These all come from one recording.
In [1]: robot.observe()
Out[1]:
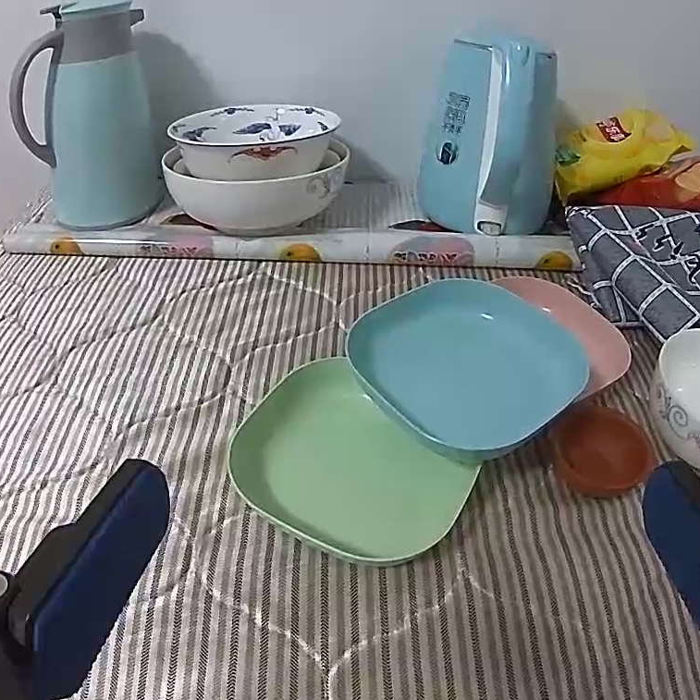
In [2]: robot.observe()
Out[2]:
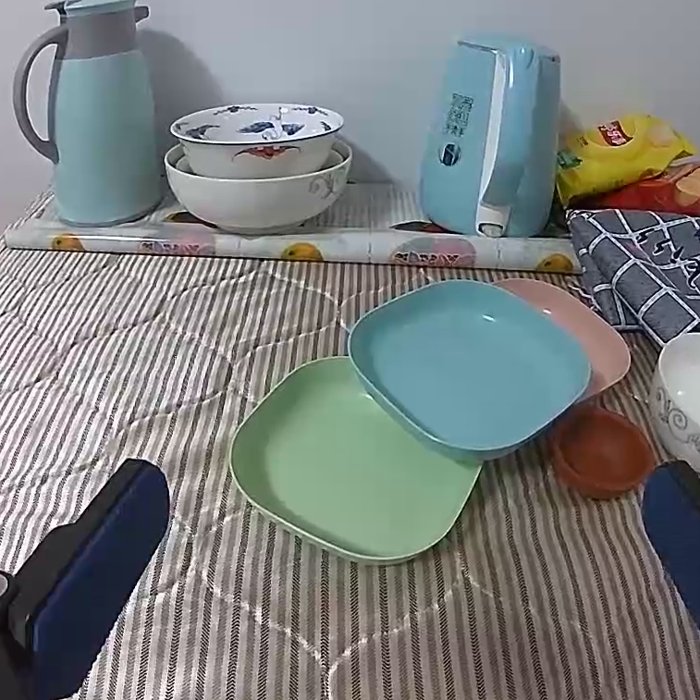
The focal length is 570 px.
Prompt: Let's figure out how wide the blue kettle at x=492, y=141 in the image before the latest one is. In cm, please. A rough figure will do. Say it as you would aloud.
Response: Thirteen centimetres.

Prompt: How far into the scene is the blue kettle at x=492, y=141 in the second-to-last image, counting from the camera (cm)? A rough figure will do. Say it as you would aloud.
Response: Fifty centimetres.

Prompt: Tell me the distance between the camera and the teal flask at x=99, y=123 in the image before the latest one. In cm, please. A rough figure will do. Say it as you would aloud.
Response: Forty-nine centimetres.

